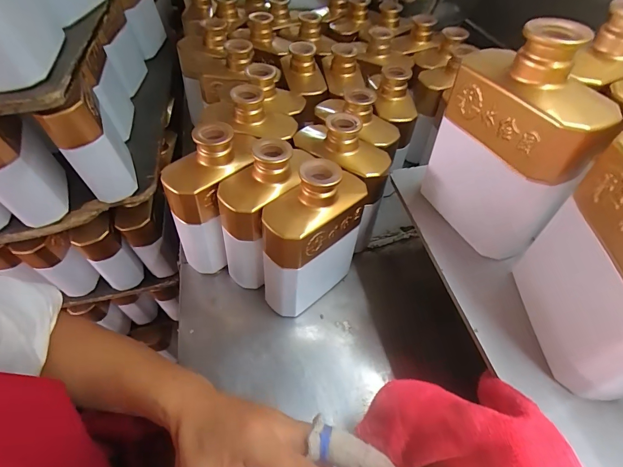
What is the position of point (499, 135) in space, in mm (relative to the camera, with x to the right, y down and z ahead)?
(134, -70, 244)

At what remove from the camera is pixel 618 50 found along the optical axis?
0.824 ft

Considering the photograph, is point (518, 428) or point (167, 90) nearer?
point (518, 428)

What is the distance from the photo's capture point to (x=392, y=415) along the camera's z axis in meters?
0.256

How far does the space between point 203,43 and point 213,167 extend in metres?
0.302

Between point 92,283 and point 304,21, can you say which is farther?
point 92,283

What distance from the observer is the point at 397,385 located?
27.6cm

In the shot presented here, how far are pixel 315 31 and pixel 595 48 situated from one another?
1.239ft

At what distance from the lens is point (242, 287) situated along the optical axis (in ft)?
1.340

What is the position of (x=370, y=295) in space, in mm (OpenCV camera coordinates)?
(87, 91, 502)

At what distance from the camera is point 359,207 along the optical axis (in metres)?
0.334

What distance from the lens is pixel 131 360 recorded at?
29.6 centimetres

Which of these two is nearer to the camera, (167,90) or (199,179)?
(199,179)

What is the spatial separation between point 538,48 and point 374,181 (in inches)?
6.73

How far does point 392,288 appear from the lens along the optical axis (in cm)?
49.6

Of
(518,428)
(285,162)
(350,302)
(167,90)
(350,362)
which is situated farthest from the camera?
(167,90)

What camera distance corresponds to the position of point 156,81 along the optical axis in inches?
27.66

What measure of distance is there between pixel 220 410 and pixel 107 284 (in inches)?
16.38

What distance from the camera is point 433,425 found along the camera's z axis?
0.740ft

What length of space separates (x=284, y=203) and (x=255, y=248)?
0.065 metres

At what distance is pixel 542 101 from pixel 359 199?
15.8 centimetres

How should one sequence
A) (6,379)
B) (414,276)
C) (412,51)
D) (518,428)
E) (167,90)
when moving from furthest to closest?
(167,90) → (412,51) → (414,276) → (6,379) → (518,428)

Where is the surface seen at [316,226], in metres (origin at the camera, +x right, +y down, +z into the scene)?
(0.004, -0.006, 0.294)
